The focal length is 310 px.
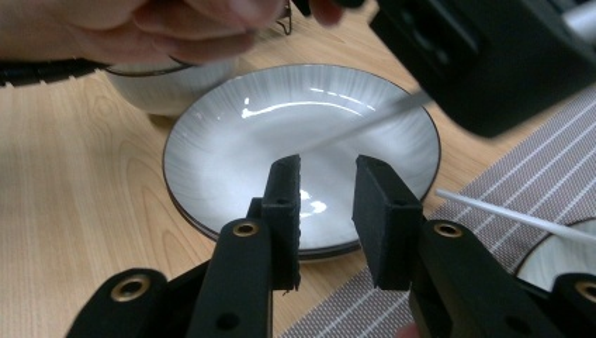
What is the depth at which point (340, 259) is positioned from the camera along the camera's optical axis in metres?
0.180

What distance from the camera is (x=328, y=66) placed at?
26.2cm

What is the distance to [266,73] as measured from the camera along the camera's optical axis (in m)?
0.264

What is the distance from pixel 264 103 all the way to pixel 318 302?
167 millimetres

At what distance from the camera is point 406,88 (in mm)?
304

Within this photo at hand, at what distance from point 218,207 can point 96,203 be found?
103 mm

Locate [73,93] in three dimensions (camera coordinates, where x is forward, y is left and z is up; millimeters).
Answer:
(334, 247, 83)

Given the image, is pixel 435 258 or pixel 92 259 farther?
pixel 92 259

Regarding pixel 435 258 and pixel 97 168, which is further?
pixel 97 168

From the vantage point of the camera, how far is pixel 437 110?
0.904ft

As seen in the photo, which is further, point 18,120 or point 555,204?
point 18,120

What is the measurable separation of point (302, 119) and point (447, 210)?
0.425 ft

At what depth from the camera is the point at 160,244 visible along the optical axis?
195mm

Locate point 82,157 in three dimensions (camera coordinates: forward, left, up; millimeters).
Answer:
(259, 184, 10)

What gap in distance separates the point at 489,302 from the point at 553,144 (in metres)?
0.252

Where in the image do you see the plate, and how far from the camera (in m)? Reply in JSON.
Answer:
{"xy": [211, 148], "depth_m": 0.230}

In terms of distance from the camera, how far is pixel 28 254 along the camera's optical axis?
0.196 metres

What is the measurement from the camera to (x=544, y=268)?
14.6 centimetres
